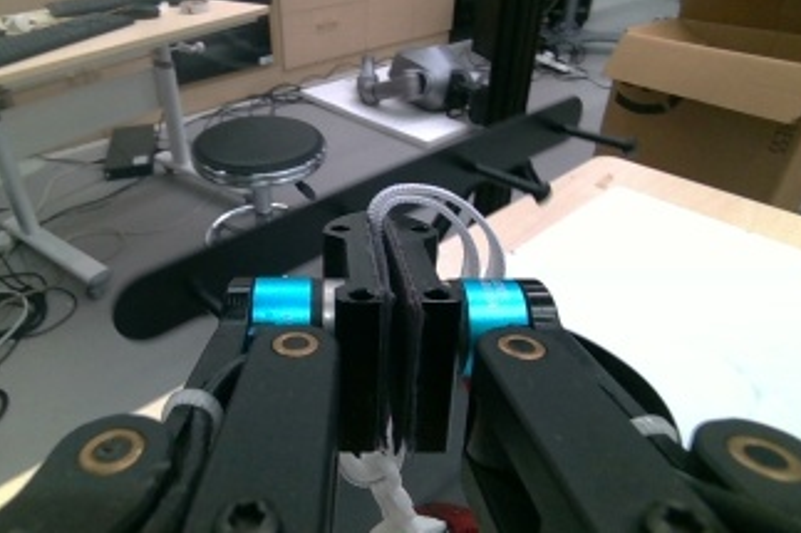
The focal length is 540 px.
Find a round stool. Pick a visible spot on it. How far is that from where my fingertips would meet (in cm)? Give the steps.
Where the fingertips would meet: at (368, 271), depth ~ 11.4 cm
Round stool: at (259, 152), depth ~ 124.2 cm
Forward = object depth - fingertip depth = 124.2 - 11.4 = 112.8 cm
Right of the fingertips ~ -15.6 cm
Down from the fingertips ~ -20.0 cm
Distance = sqrt(forward**2 + right**2 + down**2) = sqrt(112.8**2 + (-15.6)**2 + (-20.0)**2) = 115.6 cm
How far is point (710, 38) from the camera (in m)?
1.689
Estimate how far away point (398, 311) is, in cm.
8.5
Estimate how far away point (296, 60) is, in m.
3.017
